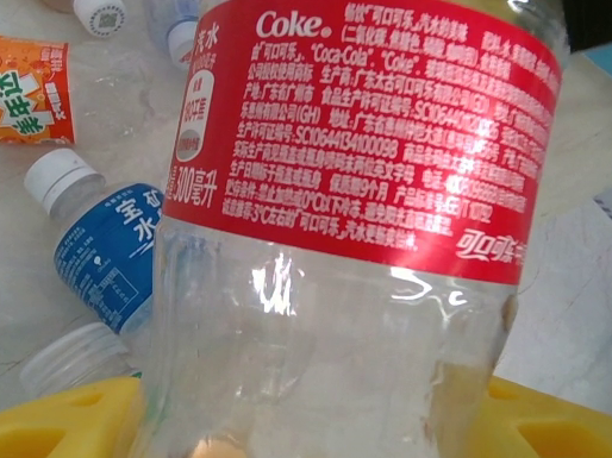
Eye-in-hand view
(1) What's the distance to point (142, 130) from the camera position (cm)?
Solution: 30.5 centimeters
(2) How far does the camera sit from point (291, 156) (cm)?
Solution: 5.7 centimeters
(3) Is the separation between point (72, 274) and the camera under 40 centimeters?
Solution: Yes
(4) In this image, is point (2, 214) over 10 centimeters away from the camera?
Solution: Yes
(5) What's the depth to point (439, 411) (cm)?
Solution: 6.1 centimeters
